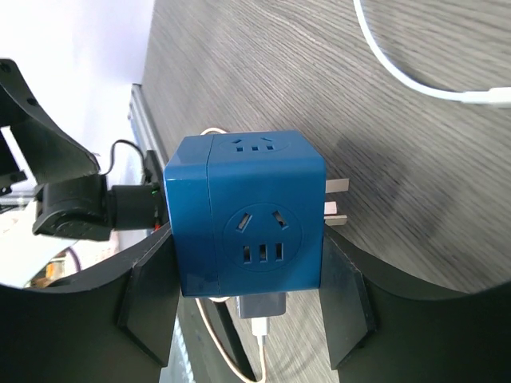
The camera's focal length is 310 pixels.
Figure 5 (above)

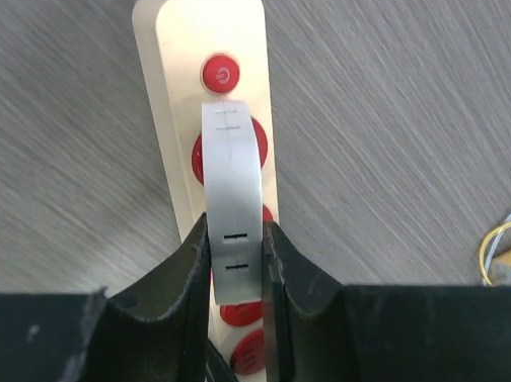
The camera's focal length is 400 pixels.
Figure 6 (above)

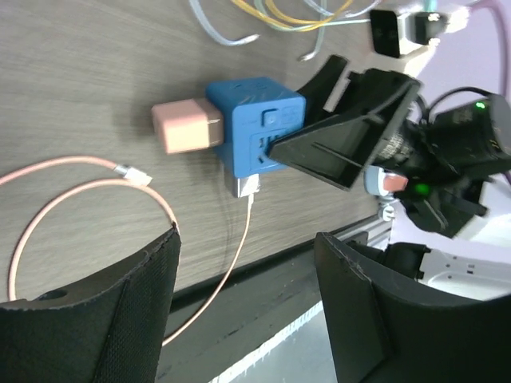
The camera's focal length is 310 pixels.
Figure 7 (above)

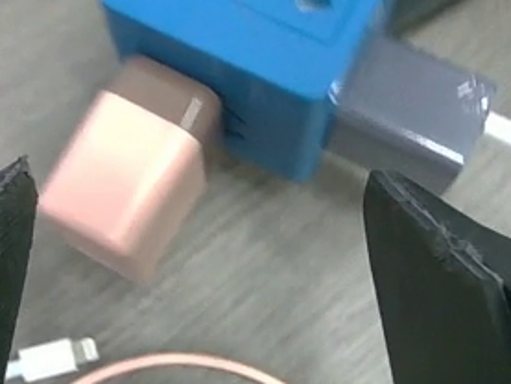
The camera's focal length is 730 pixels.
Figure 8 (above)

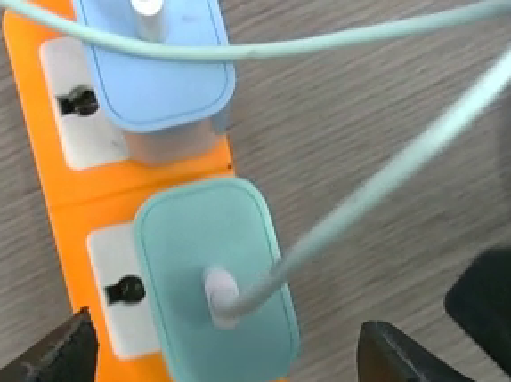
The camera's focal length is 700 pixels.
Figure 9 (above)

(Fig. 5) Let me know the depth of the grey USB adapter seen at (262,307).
About 154 mm
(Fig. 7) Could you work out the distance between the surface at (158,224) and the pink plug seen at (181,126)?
About 95 mm
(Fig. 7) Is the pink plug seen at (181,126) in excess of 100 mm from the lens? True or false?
True
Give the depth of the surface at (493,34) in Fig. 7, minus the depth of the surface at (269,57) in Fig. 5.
438 mm
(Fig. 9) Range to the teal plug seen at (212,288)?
About 131 mm
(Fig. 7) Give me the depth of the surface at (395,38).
About 264 mm
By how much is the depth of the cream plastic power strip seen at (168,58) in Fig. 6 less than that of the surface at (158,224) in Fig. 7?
117 mm
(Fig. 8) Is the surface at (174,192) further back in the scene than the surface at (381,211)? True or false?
True
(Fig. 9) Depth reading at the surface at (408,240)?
About 216 mm
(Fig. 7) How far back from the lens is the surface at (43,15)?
About 179 mm
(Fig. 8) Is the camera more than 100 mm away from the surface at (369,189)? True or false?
True
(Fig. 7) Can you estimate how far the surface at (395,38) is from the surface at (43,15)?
About 257 mm
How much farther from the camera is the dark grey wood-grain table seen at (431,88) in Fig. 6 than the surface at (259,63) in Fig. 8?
155 mm
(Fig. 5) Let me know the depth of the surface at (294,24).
About 202 mm
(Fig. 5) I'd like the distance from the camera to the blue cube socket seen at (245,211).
About 115 mm
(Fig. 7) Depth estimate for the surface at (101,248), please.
About 229 mm
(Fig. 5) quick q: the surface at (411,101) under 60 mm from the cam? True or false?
False
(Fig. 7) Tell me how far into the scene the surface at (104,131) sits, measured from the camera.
About 217 mm
